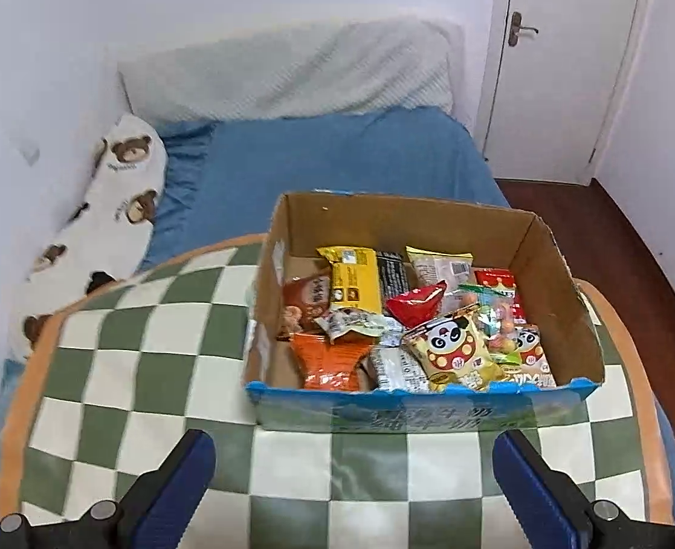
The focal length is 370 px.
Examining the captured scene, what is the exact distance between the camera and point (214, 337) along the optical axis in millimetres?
406

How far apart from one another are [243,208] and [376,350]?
914 mm

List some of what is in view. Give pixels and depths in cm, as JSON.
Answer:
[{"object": "cardboard box", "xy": [561, 280], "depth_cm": 38.4}, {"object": "bear-print pillow", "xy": [108, 219], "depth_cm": 107.8}, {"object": "yellow panda pack", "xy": [452, 352], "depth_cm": 33.4}, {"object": "blue sheet", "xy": [350, 159], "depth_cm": 129.6}, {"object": "orange pack", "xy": [332, 361], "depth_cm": 35.3}, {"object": "green-and-white checkered mat", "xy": [289, 522], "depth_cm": 29.3}]

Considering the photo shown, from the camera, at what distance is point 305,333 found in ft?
1.282

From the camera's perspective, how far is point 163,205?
1217 mm

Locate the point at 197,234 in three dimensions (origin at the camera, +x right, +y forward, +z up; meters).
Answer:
(-0.435, 1.105, 0.137)

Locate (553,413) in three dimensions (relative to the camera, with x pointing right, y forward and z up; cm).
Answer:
(22.0, 31.1, -13.4)

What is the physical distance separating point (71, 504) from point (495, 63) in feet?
6.857

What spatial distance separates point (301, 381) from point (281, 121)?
140.5 cm

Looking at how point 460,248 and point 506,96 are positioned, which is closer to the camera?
point 460,248

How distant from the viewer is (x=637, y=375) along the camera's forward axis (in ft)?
1.250

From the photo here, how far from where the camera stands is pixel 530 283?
1.464 ft

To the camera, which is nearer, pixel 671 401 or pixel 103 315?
pixel 103 315

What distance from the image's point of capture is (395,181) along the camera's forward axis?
1.191 meters

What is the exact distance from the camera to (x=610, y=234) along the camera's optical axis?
1.737 m

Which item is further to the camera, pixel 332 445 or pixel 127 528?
pixel 332 445

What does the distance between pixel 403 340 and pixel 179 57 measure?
1.638 meters

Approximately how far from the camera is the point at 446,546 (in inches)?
10.88
